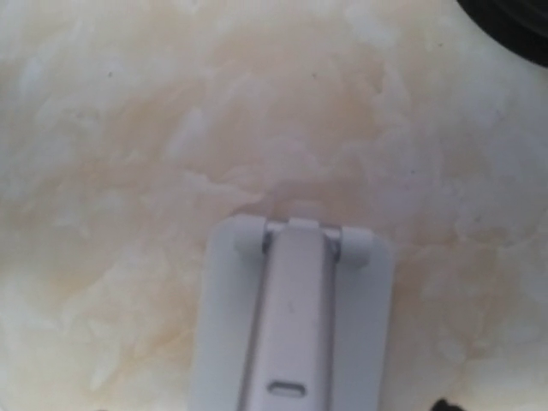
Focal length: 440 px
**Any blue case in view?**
no

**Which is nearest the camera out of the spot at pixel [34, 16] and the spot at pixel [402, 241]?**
the spot at pixel [402, 241]

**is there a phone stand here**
yes

